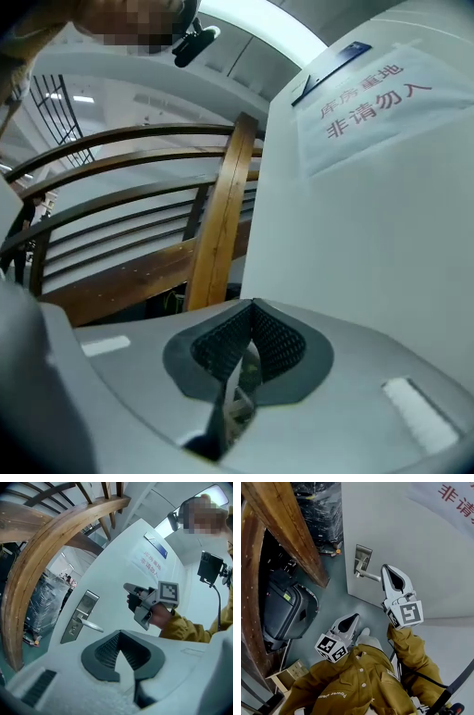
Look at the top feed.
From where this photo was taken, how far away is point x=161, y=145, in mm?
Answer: 1655 millimeters
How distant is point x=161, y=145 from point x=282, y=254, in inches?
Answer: 88.8 inches
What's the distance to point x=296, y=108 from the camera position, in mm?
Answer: 291 millimeters
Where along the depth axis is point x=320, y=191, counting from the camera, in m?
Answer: 0.178 meters
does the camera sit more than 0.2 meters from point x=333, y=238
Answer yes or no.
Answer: no
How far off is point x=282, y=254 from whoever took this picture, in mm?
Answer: 223 millimeters
